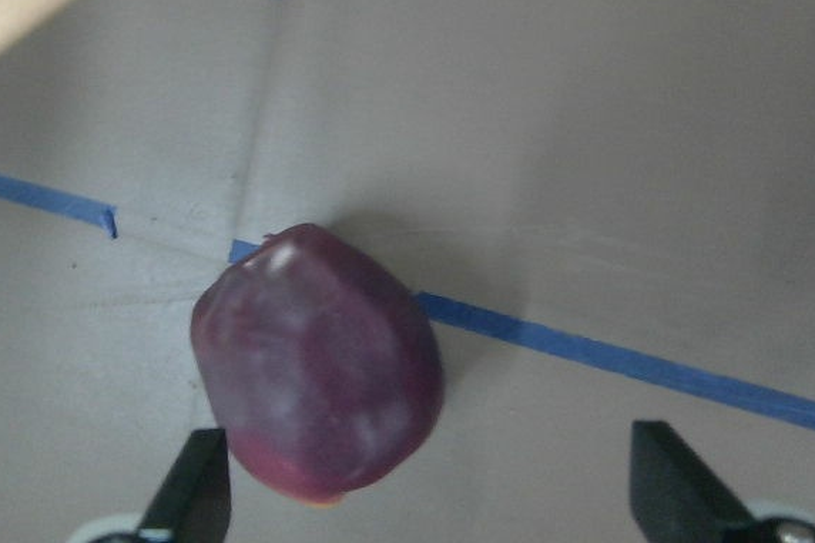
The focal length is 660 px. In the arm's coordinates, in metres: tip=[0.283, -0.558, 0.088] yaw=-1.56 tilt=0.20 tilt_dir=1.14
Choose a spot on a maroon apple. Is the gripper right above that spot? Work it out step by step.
Maroon apple: pixel (318, 357)
Going straight down, the gripper lands at: (451, 346)
Gap right in the image ~ -0.039 m
Gap up in the image ~ 0.007 m
Image right, in the arm's axes = (cos(yaw), sin(yaw)) = (cos(-1.56), sin(-1.56)) = (0.011, -1.000)
Image up, in the arm's axes = (-sin(yaw), cos(yaw)) = (1.000, 0.011)
Move = gap right * image right + gap up * image up = -0.039 * (0.011, -1.000) + 0.007 * (1.000, 0.011) = (0.007, 0.039) m
New position = tip + move = (0.283, -0.558) + (0.007, 0.039) = (0.290, -0.519) m
Distance to move = sqrt(0.007**2 + 0.039**2) = 0.040 m
Lined up (within 0.02 m)? 0.040 >= 0.02, so no
